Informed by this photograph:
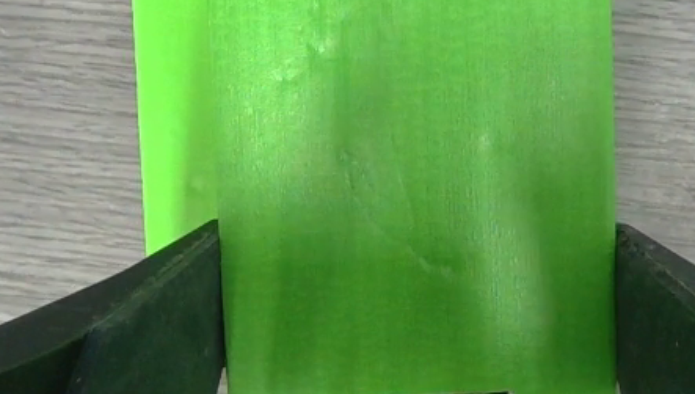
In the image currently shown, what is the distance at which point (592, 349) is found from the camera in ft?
0.416

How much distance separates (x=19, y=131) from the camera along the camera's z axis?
17.4 cm

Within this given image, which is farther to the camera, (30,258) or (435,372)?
(30,258)

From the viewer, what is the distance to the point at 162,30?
0.161 metres

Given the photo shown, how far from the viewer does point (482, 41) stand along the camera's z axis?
4.77 inches

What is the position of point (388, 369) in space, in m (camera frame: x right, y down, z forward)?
(0.008, 0.033, 0.131)

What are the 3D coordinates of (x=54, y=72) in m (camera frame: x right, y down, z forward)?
(-0.069, -0.030, 0.170)

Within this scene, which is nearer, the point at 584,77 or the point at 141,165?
the point at 584,77

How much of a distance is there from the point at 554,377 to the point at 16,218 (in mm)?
133

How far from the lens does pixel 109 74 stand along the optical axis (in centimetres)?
16.8

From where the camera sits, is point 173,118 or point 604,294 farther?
point 173,118

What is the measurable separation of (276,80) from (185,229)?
0.054 metres

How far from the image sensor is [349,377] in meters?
0.131

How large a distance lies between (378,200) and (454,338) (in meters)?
0.030

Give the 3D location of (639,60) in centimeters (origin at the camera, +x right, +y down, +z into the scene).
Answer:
(6.5, -3.0, 14.4)

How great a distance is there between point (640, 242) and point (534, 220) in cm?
2.2

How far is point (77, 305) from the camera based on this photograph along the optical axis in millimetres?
103

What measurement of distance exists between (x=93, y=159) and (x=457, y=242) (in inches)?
3.71

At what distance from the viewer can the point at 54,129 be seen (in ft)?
0.564

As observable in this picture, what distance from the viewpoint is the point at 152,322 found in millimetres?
108
